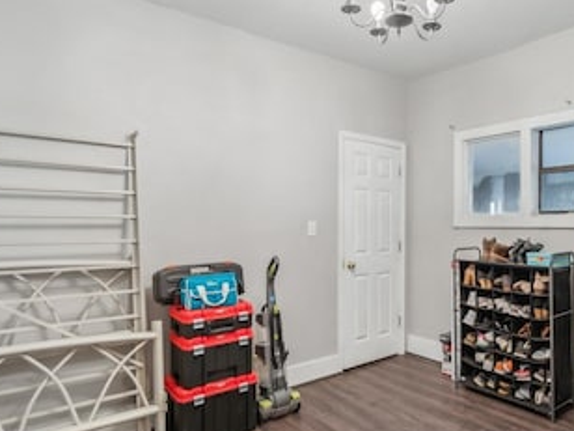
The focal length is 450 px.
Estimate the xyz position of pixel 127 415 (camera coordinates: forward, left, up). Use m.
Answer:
(2.43, 0.78, -1.03)

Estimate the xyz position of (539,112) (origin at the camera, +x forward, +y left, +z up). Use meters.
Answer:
(3.19, -1.97, 0.79)

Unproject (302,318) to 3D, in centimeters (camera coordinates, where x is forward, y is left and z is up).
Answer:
(366, -17, -85)

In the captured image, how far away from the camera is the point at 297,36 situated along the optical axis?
11.5 feet

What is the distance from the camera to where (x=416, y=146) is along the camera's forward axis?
4250 mm

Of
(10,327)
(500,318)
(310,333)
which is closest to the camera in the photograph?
(10,327)

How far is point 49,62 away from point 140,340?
1.65 meters

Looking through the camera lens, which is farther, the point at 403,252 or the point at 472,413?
the point at 403,252

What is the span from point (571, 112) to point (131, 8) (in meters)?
3.07

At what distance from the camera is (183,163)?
321 centimetres

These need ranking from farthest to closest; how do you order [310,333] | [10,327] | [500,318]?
1. [310,333]
2. [500,318]
3. [10,327]

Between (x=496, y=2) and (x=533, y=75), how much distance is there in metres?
0.80

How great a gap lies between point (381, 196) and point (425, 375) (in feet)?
5.44

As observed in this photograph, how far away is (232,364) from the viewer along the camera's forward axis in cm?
279

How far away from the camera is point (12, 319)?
262cm

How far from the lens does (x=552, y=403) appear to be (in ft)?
8.63

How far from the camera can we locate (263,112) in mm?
3548

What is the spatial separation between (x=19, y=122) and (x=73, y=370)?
1.41 m

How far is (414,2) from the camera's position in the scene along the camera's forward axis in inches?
110

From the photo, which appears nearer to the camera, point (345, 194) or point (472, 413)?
point (472, 413)

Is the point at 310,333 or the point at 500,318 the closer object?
the point at 500,318

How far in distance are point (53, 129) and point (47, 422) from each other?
64.5 inches

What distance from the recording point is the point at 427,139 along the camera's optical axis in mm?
4132
